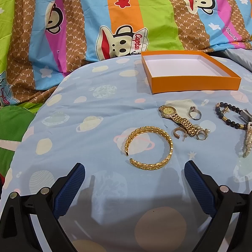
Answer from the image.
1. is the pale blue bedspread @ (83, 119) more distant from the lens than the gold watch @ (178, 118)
yep
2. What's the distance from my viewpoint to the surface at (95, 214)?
about 10.7 centimetres
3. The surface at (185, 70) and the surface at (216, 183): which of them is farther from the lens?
the surface at (185, 70)
